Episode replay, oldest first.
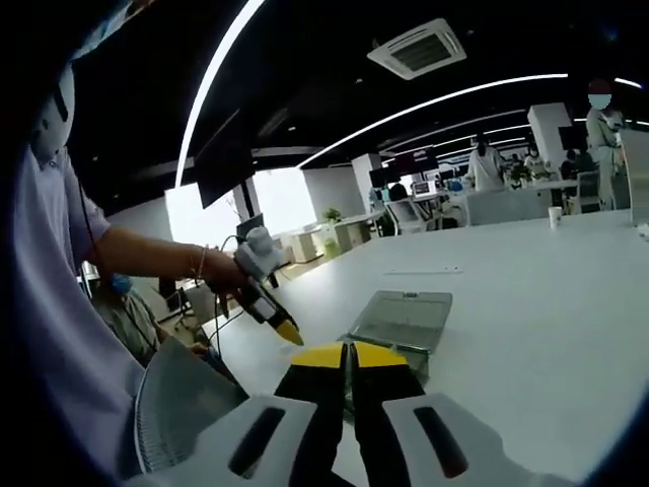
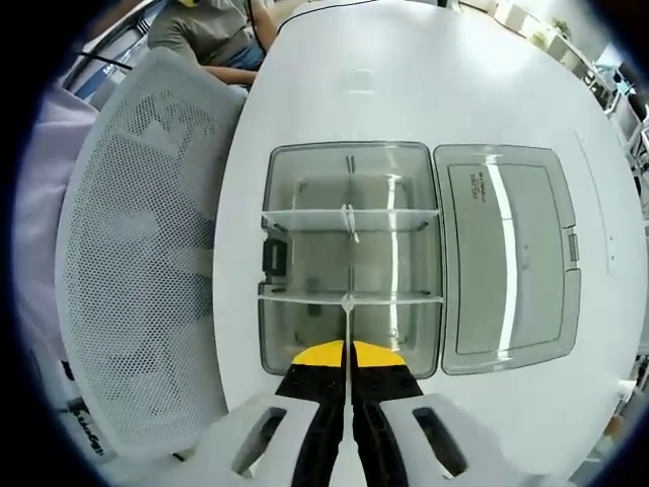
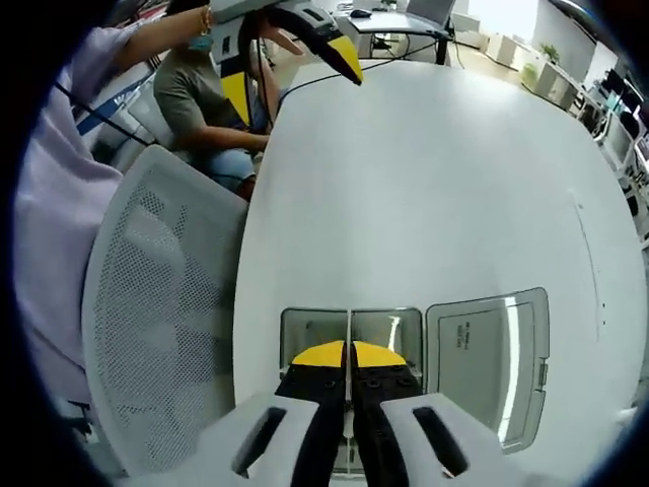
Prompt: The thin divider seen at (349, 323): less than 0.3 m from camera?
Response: yes

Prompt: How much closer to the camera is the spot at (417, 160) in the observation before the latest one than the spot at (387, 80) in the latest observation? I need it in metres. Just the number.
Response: 0.233

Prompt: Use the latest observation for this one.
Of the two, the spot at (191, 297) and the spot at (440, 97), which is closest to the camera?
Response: spot at (191, 297)

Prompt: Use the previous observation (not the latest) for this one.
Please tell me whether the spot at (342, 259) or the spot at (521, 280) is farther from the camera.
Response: spot at (342, 259)

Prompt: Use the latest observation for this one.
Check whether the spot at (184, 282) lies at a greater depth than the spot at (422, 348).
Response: yes

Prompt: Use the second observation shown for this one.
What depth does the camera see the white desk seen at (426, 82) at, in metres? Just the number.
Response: 0.193

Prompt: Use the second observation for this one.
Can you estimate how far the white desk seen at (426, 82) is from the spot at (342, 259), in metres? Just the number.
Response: 0.244

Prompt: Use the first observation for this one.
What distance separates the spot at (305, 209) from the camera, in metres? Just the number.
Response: 5.513

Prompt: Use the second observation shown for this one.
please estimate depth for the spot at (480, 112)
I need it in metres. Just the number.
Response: 0.181

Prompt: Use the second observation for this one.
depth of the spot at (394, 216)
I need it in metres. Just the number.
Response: 0.130

